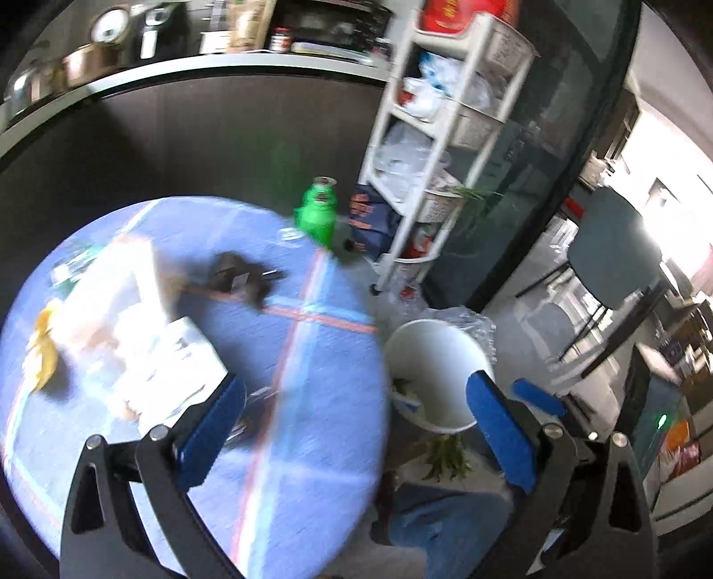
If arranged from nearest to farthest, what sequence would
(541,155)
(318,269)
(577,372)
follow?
(318,269)
(541,155)
(577,372)

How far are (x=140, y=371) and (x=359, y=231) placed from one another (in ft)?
2.926

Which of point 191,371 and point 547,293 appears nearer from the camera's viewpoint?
point 191,371

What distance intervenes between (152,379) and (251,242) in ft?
0.713

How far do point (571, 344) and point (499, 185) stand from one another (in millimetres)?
996

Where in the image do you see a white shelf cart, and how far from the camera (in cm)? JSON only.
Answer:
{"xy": [437, 134], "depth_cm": 63.0}

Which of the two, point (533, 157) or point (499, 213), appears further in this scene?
point (499, 213)

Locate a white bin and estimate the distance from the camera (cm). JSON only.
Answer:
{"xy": [439, 356], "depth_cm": 50.2}

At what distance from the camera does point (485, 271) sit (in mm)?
855

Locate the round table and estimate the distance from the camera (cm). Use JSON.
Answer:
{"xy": [312, 356], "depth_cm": 25.8}

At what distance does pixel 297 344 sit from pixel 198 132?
96.8 cm

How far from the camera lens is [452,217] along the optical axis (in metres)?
0.896

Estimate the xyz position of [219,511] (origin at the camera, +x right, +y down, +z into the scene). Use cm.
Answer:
(-10.8, 16.9, 14.4)

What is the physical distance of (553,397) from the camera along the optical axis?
0.193m

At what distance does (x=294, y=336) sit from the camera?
0.882 ft

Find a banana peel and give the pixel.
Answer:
(43, 352)

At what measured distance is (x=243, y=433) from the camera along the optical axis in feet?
0.638

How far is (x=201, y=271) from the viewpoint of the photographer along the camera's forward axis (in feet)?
0.949

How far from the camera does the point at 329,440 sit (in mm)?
210

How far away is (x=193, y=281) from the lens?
0.911 ft

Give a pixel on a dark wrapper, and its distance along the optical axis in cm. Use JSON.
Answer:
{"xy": [241, 276], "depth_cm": 27.1}

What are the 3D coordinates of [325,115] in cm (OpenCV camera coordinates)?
(-12.4, -71.3, 90.6)
